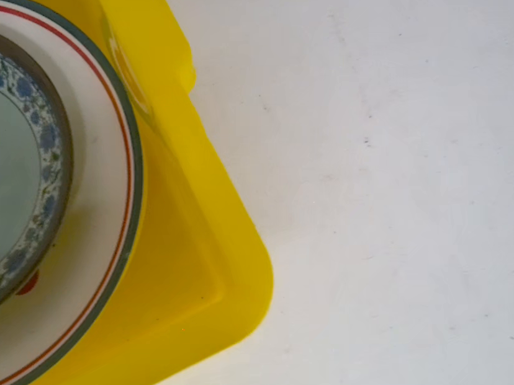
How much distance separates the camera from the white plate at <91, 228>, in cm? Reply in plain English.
The distance between the lens and the white plate at <91, 228> is 19 centimetres.
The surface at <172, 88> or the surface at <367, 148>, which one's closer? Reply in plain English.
Checking the surface at <367, 148> against the surface at <172, 88>, the one with less depth is the surface at <172, 88>.
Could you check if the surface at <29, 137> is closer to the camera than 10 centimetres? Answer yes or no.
No.
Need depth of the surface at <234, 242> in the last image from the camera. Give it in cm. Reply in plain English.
Relative to the camera, the surface at <234, 242> in the last image sits at a depth of 12 centimetres.
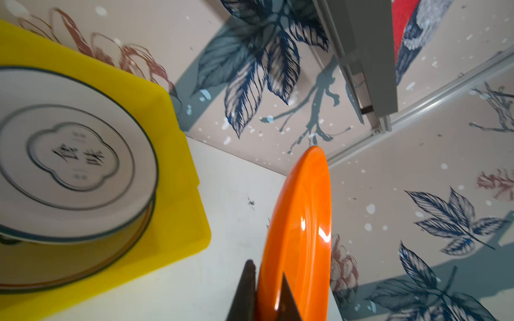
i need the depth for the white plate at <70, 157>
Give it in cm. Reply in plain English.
The depth at the white plate at <70, 157> is 21 centimetres.
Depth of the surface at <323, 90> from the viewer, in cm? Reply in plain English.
The distance between the lens and the surface at <323, 90> is 51 centimetres.
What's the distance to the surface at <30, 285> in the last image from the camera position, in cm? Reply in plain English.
The depth of the surface at <30, 285> in the last image is 17 centimetres.
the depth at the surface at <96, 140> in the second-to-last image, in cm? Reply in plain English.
Along the camera's viewing axis, the surface at <96, 140> in the second-to-last image is 20 centimetres out.
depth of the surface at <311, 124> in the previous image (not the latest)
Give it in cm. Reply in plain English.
From the lens, the surface at <311, 124> in the previous image (not the latest) is about 24 centimetres away.
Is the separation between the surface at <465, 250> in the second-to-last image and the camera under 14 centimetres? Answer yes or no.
No.
